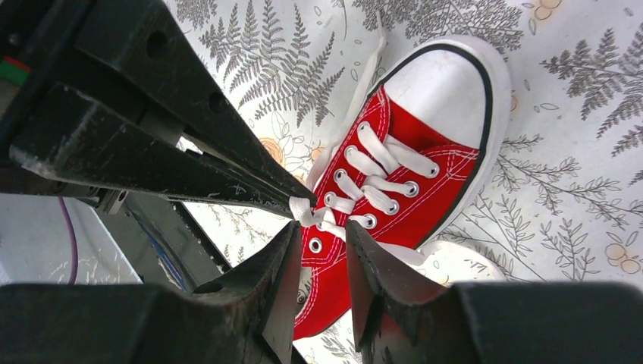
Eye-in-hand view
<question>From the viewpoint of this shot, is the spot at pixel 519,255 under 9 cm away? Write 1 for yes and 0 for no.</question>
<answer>0</answer>
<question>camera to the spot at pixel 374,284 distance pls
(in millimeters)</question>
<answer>77 mm</answer>
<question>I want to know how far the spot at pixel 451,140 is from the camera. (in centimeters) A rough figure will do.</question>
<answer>18 cm</answer>
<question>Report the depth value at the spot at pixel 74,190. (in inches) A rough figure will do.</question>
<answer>4 in</answer>
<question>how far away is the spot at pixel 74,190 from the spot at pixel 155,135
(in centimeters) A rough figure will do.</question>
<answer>3 cm</answer>
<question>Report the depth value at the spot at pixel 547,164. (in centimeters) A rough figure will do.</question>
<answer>20 cm</answer>
